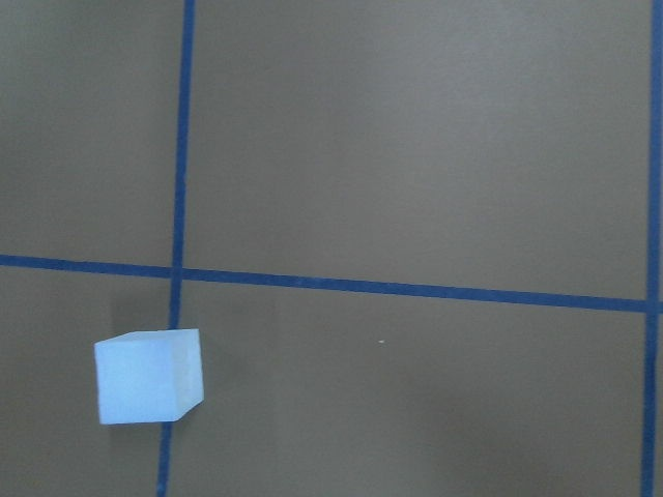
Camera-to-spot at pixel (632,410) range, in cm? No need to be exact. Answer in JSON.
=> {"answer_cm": 38}
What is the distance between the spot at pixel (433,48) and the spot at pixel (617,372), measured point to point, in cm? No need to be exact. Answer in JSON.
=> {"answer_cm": 31}
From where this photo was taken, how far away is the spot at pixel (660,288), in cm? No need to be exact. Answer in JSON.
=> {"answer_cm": 38}
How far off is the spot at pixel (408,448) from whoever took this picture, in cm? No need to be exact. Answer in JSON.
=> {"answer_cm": 40}
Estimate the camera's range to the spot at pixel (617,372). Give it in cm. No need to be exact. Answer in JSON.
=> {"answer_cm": 39}
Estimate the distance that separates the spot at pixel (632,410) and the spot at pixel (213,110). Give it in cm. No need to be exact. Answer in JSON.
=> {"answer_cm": 43}
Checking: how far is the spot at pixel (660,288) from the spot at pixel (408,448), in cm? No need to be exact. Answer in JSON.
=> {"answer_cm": 24}
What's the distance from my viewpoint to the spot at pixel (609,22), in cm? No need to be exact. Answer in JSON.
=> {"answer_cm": 40}
